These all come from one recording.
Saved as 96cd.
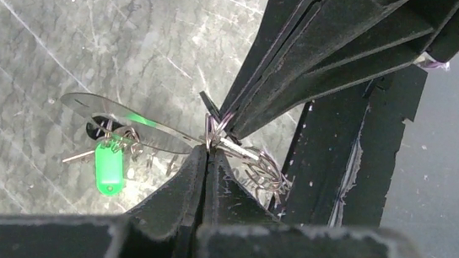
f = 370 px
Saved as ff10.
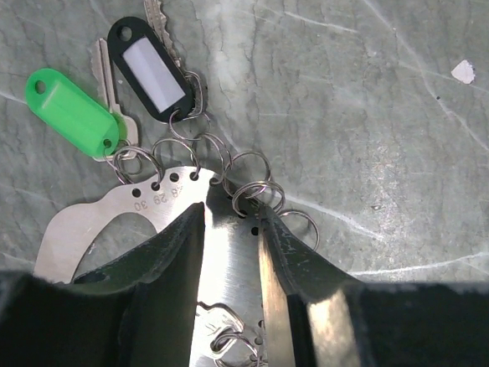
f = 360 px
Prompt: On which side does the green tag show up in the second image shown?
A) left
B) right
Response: A

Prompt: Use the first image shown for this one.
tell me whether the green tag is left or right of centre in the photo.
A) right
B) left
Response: B

